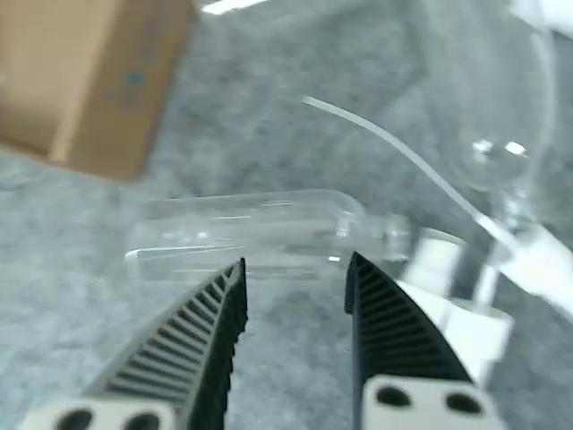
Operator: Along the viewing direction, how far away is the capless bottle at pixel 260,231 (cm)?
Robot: 19.0
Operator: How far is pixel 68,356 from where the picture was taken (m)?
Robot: 0.216
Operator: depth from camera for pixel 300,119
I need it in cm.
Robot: 18.7
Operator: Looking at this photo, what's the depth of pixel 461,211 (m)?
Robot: 0.178
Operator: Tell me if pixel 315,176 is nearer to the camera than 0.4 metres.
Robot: yes
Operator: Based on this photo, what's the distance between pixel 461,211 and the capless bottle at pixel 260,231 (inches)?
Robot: 3.5
